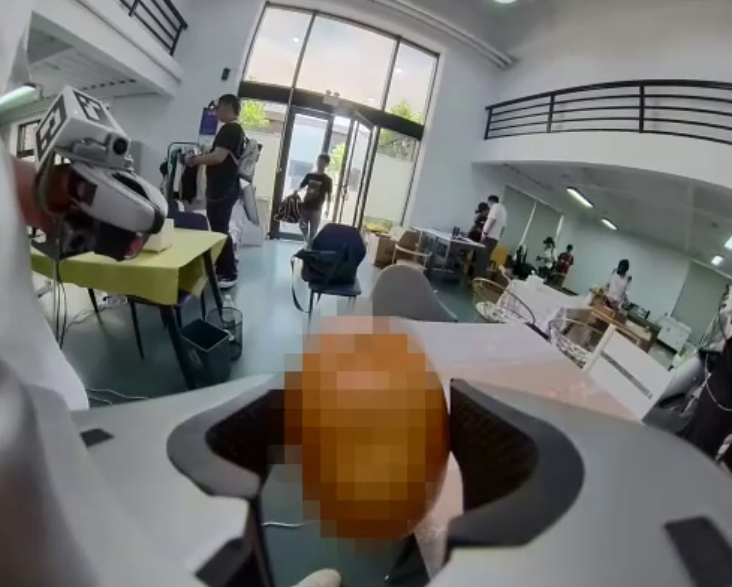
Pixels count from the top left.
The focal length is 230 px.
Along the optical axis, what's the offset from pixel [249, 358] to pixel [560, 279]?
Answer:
The camera's distance to pixel [560, 279] is greater than its distance to pixel [249, 358] by 3.97 m.
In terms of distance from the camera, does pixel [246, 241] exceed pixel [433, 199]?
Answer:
no
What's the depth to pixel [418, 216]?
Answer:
The estimated depth of pixel [418, 216] from the camera is 4.36 m.
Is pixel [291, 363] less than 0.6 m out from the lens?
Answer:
no
